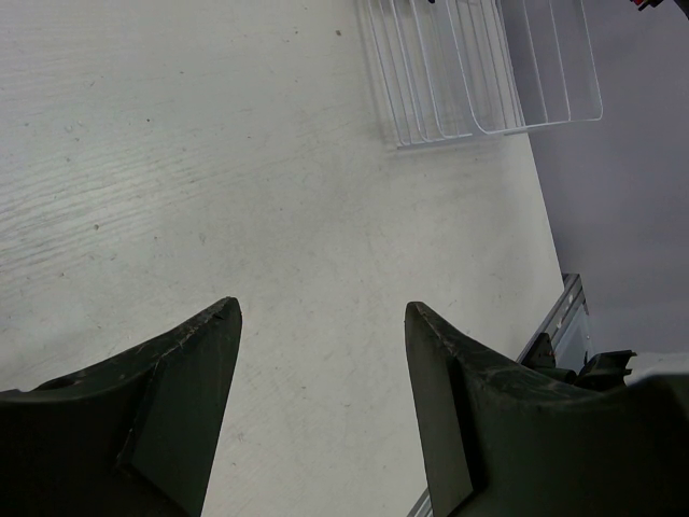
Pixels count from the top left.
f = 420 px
Query: Distance of the spot at pixel <257, 397> from the lens?
A. 17.5cm
B. 4.9cm
C. 9.3cm
D. 33.0cm
Result: D. 33.0cm
Query: Check whether the distance from the camera to the spot at pixel <404, 55> exceeds 83cm.
A. Yes
B. No
Result: B. No
Query: closer to camera: the spot at pixel <159, 448> or the spot at pixel <155, 309>?
A. the spot at pixel <155, 309>
B. the spot at pixel <159, 448>
Result: B. the spot at pixel <159, 448>
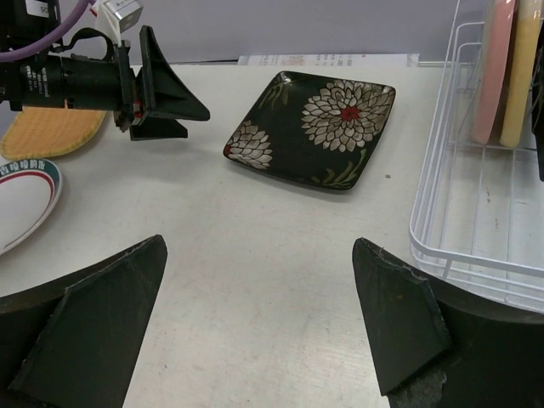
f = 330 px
Query: Distance of the spot at pixel <180, 236> from the lens?
A. 43.3cm
B. 27.8cm
Result: A. 43.3cm
Query: Check whether the distance from the camera to the spot at pixel <261, 223> exceeds 90cm.
A. Yes
B. No
Result: B. No
Query: closer to camera: the spot at pixel <72, 256> or the spot at pixel <289, 365>?
A. the spot at pixel <72, 256>
B. the spot at pixel <289, 365>
Result: B. the spot at pixel <289, 365>
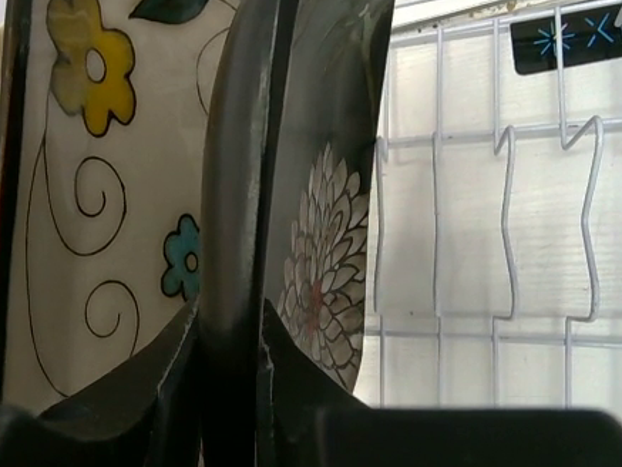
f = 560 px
Query: Distance of the spot at pixel <577, 4> from the lens?
A. 17.7cm
B. 31.5cm
C. 10.0cm
Result: B. 31.5cm
Query: Check whether the distance from the camera to the spot at pixel <258, 282> exceeds 8cm.
A. Yes
B. No
Result: A. Yes
Query: closer to camera: the spot at pixel <386, 397> or the spot at pixel <53, 96>?
A. the spot at pixel <53, 96>
B. the spot at pixel <386, 397>
Result: A. the spot at pixel <53, 96>
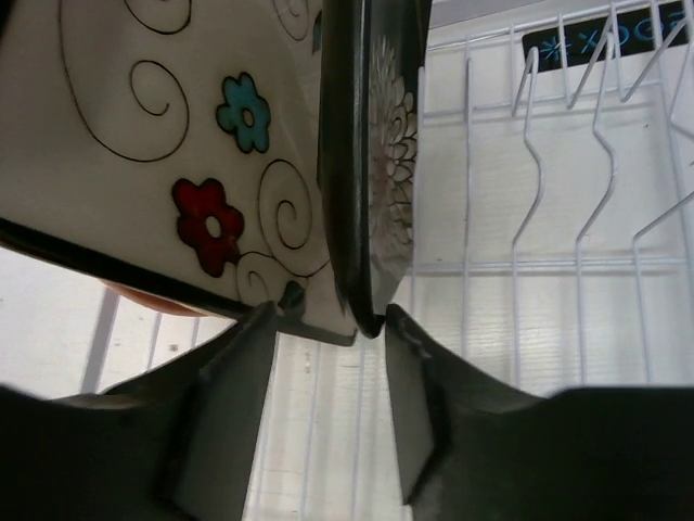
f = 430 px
Query: Distance of the spot at pixel <609, 191> from the lens?
A. 35.9cm
B. 25.6cm
Result: B. 25.6cm
Query: Check whether the distance from the camera to the spot at pixel <539, 192> exceeds 17cm.
A. No
B. Yes
Result: B. Yes
Query: closer to camera: the spot at pixel <638, 245> or the spot at pixel <193, 236>?
A. the spot at pixel <193, 236>
B. the spot at pixel <638, 245>
Result: A. the spot at pixel <193, 236>
